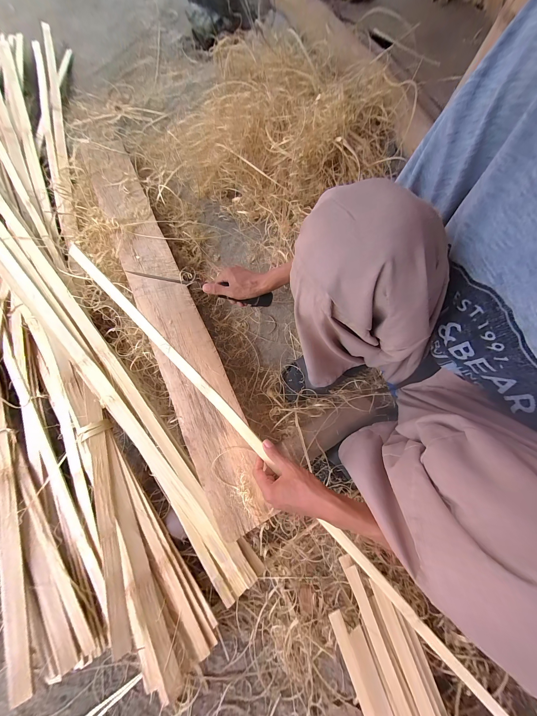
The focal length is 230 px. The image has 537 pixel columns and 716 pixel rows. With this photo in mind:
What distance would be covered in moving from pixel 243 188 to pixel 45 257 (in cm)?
53.8

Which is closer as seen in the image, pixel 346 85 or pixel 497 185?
pixel 497 185

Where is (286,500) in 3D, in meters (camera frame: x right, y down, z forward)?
(0.028, 0.213, 0.349)

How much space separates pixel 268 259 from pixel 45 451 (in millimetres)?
699

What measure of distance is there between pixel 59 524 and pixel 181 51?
1640 mm

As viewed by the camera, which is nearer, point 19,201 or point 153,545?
point 153,545

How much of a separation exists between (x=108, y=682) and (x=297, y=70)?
1430mm

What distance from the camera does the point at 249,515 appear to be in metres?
0.42

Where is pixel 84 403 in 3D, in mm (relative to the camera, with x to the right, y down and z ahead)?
(-396, 99, 499)

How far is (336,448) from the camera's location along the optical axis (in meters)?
0.53

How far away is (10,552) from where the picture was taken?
1.435ft

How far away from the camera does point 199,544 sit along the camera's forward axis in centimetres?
44.8

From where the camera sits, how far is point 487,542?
13.2 cm

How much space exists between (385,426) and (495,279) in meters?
0.31

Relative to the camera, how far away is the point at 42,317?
51.8 cm

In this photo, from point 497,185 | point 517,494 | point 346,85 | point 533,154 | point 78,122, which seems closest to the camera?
point 517,494

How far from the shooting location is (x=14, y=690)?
38.1 centimetres

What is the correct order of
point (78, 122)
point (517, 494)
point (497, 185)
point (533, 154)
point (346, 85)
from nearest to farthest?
point (517, 494), point (533, 154), point (497, 185), point (346, 85), point (78, 122)

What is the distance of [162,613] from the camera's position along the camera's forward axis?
0.41 meters

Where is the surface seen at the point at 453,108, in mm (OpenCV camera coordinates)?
(154, -208, 193)

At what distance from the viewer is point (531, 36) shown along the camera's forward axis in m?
0.15

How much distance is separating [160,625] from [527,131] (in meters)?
0.76

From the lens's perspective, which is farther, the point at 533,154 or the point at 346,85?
the point at 346,85
